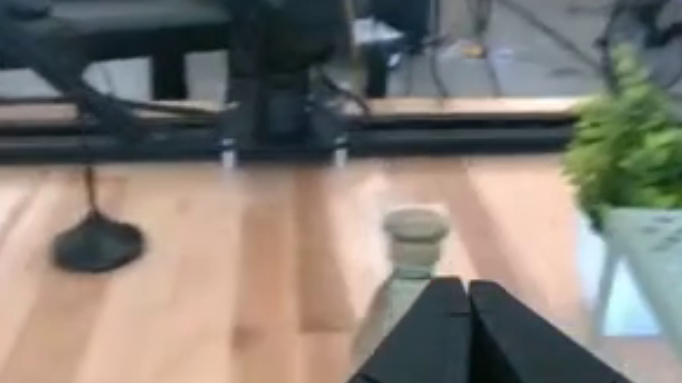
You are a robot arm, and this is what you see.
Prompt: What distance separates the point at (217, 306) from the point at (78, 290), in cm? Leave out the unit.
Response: 10.0

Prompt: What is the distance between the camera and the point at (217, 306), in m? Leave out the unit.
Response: 0.524

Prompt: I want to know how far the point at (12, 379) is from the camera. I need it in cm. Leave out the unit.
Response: 45.6

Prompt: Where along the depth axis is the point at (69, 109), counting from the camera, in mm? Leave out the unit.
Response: 824

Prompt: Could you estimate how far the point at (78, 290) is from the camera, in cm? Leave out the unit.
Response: 54.2

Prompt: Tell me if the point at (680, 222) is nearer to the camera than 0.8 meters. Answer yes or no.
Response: yes

